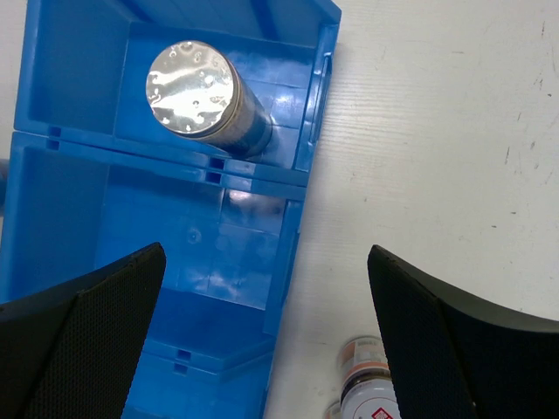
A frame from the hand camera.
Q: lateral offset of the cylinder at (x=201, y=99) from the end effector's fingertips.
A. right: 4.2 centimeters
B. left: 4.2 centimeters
B.
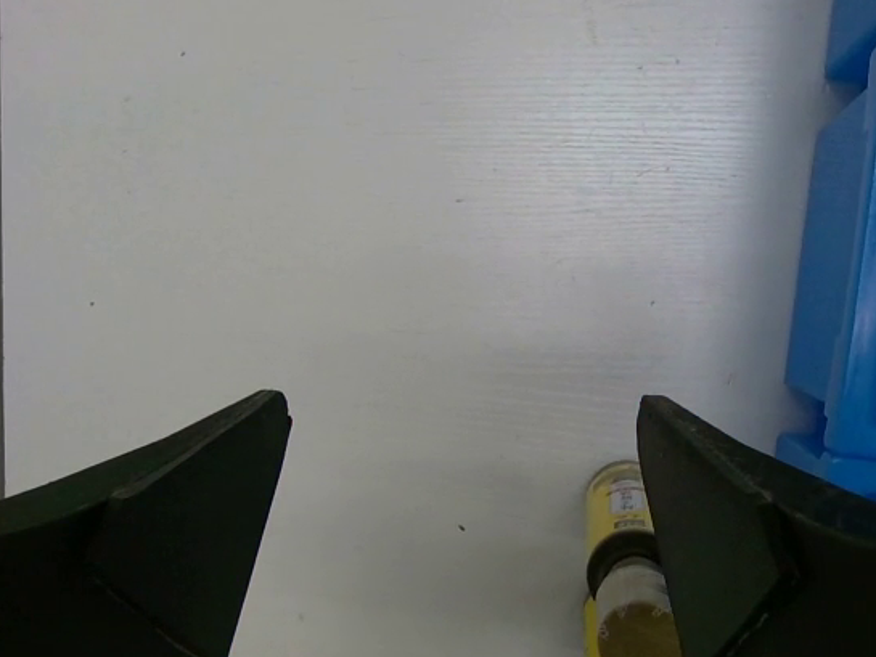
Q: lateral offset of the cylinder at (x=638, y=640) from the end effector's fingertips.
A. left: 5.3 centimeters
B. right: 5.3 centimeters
B.
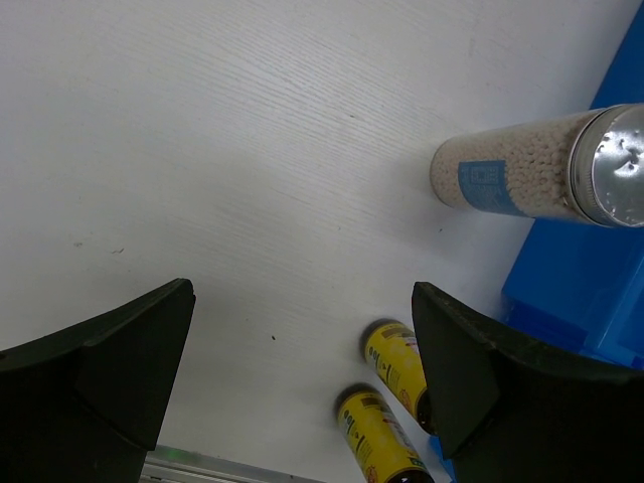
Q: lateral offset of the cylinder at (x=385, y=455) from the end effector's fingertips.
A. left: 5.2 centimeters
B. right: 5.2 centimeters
B.
